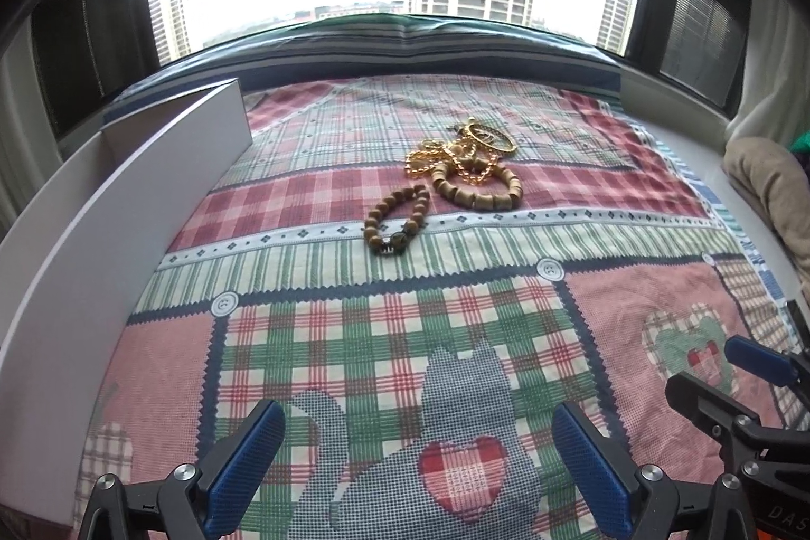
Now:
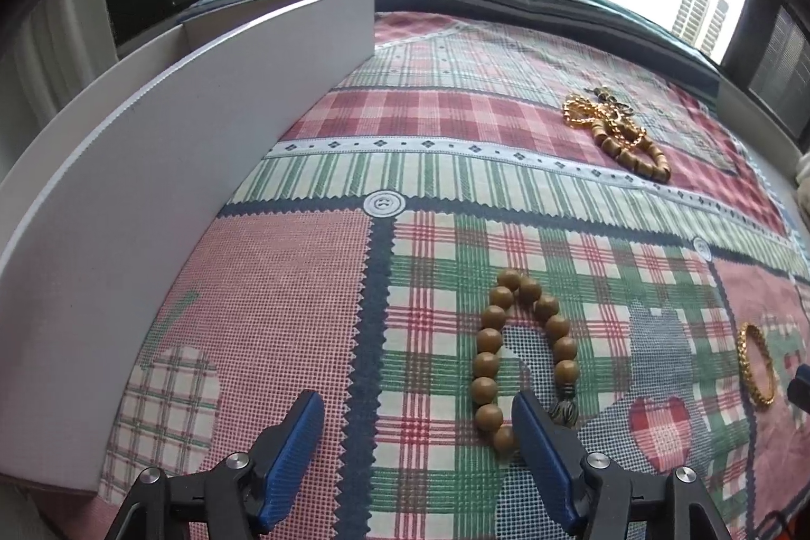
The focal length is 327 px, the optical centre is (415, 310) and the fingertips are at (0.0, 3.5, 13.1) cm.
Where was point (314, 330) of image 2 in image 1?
[179, 406]
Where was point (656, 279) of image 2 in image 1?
[471, 320]
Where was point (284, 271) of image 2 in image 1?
[164, 365]
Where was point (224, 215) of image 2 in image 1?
[130, 323]
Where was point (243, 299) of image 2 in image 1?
[142, 387]
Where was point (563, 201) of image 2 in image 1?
[375, 266]
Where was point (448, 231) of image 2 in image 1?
[264, 320]
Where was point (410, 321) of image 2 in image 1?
[232, 396]
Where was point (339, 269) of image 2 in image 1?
[193, 361]
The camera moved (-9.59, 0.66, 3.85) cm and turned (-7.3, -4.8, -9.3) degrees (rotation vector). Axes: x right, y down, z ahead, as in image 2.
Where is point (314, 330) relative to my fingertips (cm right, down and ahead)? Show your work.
Match in image 1: (179, 406)
Lens distortion: too large to triangulate
Depth by eye ≈ 13.6 cm
Right of the camera ≈ -4.4 cm
Down from the camera ≈ 0.9 cm
Offset = (right, down, depth) − fingertips = (-4.4, 0.9, 13.6) − (0.0, 3.5, 13.1) = (-4.4, -2.6, 0.5) cm
Between the fingers? no
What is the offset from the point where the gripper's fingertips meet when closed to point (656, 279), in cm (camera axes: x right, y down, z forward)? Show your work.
Match in image 1: (471, 320)
Lens distortion: too large to triangulate
Depth by eye ≈ 16.1 cm
Right of the camera ≈ 14.9 cm
Down from the camera ≈ -1.9 cm
Offset = (right, down, depth) − fingertips = (14.9, -1.9, 16.1) − (0.0, 3.5, 13.1) = (14.9, -5.4, 3.0) cm
Between the fingers? no
